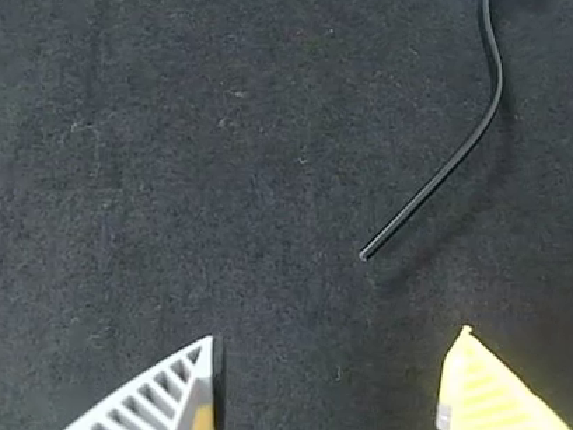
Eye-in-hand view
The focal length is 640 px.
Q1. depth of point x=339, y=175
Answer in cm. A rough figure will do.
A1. 22

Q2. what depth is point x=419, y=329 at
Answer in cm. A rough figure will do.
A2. 20

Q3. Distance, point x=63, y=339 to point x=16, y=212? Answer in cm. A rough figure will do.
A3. 5

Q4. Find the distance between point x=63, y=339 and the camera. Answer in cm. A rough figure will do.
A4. 20

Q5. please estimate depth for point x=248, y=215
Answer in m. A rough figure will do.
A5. 0.22

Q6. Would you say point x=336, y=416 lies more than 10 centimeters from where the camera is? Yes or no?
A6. yes

